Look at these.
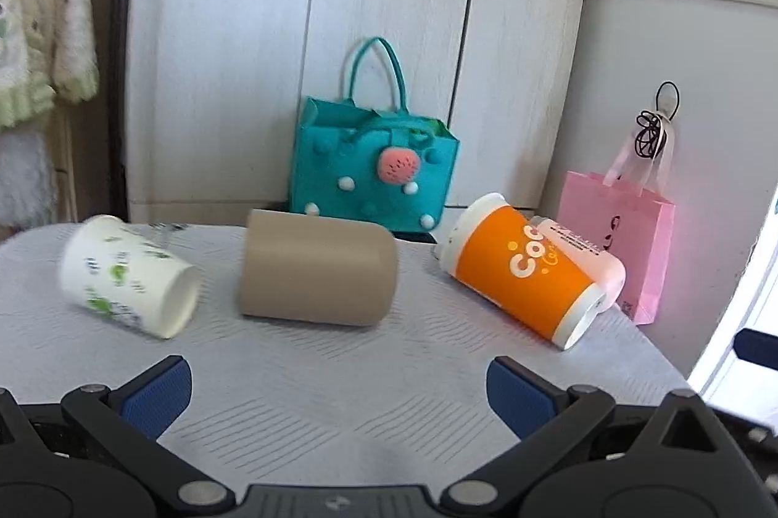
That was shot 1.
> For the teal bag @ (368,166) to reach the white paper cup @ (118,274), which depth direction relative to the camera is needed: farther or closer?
closer
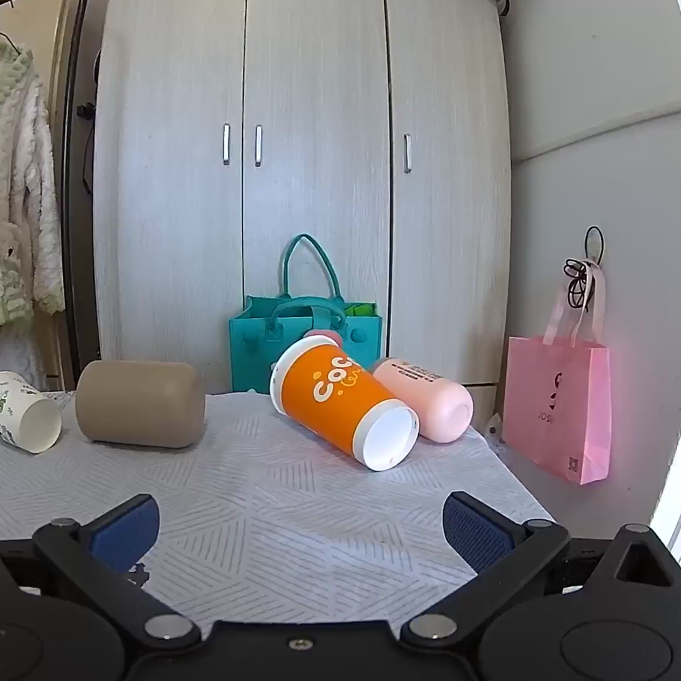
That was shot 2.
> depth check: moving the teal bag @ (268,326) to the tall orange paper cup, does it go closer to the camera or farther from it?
closer
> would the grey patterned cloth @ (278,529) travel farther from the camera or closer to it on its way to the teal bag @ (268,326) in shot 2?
farther
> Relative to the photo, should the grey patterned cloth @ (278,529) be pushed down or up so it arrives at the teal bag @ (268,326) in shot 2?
up
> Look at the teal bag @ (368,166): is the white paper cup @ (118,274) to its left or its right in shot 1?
left
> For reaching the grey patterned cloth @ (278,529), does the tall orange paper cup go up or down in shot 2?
down
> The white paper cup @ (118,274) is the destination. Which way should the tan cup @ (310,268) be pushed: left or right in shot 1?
left
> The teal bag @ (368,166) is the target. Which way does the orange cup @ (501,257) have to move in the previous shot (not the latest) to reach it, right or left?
left
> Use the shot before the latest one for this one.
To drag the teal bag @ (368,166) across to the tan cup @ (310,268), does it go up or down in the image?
down
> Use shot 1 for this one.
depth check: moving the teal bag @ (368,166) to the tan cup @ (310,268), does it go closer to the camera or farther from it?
closer
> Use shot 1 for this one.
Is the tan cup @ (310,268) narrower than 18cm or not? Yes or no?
yes
